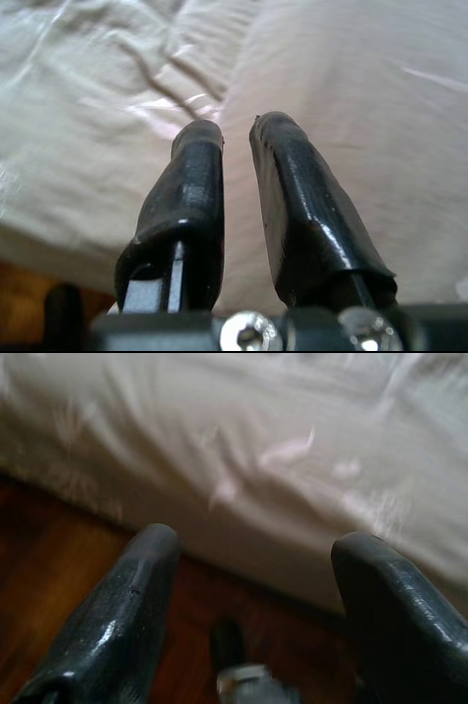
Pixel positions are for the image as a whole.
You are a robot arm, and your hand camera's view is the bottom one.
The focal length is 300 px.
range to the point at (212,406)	33.9 centimeters
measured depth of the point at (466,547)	30.0 centimeters
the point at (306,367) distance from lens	36.2 centimeters
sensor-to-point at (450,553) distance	30.1 centimeters
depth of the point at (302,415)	34.1 centimeters
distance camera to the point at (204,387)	34.5 centimeters
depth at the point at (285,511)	32.3 centimeters
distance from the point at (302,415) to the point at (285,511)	11.7 centimeters
